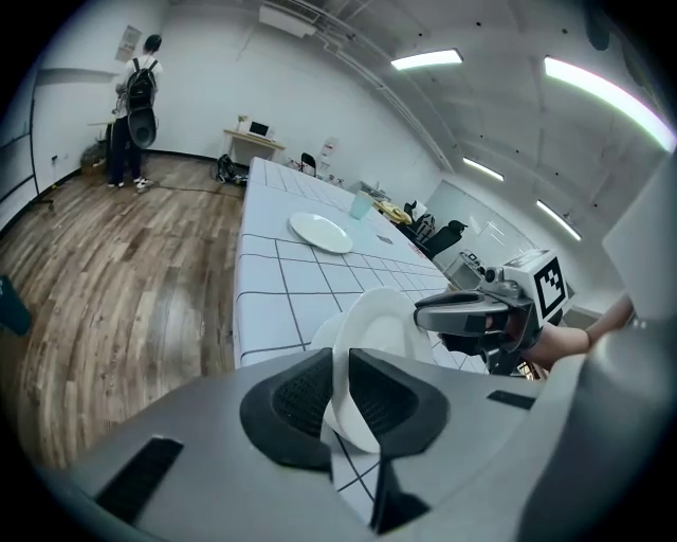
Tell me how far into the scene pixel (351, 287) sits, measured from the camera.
About 10.5 inches from the camera.
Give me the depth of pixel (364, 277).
About 12.2 inches.
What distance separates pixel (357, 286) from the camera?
Somewhere near 10.9 inches.
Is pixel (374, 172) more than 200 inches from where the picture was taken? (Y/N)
N
